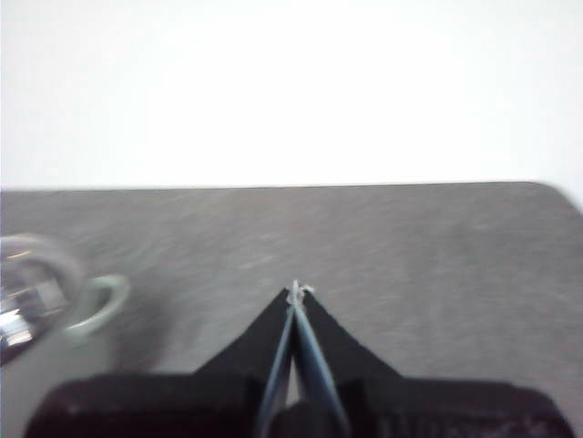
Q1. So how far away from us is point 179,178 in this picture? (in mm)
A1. roughly 855 mm

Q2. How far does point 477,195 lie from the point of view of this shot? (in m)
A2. roughly 0.774 m

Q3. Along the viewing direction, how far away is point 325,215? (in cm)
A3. roughly 73.6 cm

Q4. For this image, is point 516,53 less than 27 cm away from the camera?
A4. no

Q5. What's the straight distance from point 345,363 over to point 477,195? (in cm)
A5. roughly 76.7 cm

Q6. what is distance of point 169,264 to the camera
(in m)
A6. roughly 0.632 m

